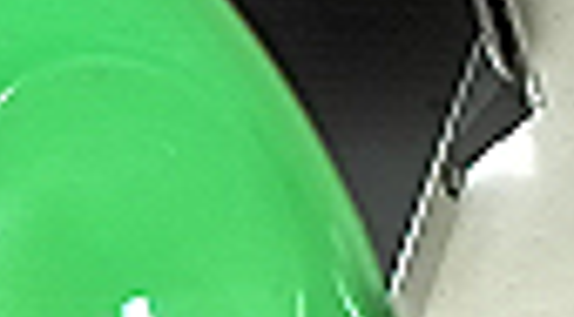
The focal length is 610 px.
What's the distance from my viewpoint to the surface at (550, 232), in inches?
It's roughly 30 in from the lens.
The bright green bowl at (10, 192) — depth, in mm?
174 mm from the camera.
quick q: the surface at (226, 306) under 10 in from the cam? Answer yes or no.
Yes
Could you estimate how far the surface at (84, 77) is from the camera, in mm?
About 166 mm from the camera.
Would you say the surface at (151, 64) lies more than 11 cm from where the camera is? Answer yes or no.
Yes
